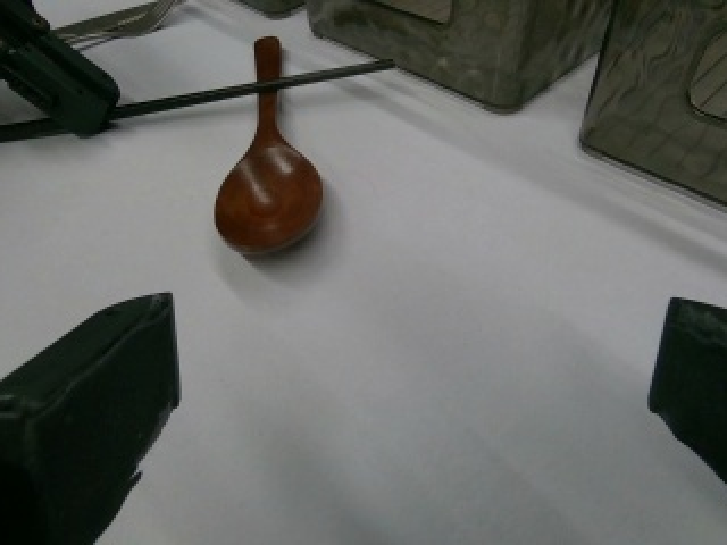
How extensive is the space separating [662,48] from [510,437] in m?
0.139

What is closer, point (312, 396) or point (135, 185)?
point (312, 396)

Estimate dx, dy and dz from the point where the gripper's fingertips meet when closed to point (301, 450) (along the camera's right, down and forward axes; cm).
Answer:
(-2.6, 4.2, 2.2)

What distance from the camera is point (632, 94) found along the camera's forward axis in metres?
0.181

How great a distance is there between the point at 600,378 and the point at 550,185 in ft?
0.273

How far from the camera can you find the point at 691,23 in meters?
0.156

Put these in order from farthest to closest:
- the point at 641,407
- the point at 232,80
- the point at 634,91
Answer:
1. the point at 232,80
2. the point at 634,91
3. the point at 641,407

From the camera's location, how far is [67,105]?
0.768 feet

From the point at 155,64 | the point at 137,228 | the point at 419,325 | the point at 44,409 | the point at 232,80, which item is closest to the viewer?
the point at 44,409

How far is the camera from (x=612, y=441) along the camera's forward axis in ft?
0.417

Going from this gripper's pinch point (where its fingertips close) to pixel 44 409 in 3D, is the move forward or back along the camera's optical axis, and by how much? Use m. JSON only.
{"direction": "back", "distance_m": 0.060}

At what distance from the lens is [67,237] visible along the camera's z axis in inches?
7.92

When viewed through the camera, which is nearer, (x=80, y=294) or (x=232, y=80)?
(x=80, y=294)

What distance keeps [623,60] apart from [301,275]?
0.458 feet

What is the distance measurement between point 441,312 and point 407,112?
116mm

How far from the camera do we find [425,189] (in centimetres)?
19.7

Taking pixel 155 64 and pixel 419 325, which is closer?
pixel 419 325

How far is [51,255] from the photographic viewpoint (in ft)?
0.639

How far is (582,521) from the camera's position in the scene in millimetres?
116

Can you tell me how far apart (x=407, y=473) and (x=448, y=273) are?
0.068m

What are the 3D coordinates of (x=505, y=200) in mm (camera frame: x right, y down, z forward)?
(54, -27, 189)

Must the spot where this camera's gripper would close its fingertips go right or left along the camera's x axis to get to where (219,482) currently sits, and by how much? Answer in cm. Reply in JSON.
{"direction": "left", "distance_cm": 4.7}

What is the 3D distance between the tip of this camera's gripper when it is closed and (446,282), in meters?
0.057

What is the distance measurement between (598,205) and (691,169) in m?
0.036

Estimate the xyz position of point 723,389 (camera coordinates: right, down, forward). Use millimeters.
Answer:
(53, 17, 72)

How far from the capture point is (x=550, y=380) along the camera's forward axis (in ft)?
0.459

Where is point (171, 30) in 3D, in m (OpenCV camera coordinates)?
(-0.126, -0.159, 0.323)
